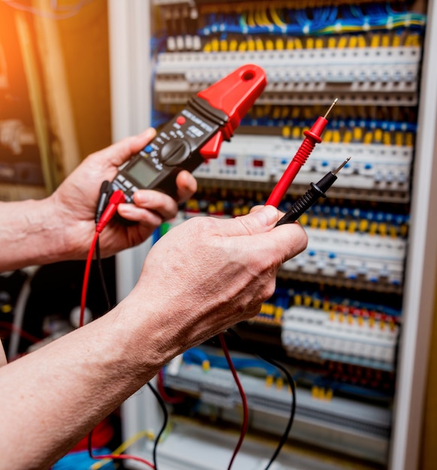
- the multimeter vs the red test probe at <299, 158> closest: The red test probe.
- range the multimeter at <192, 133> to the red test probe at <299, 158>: 14 cm.
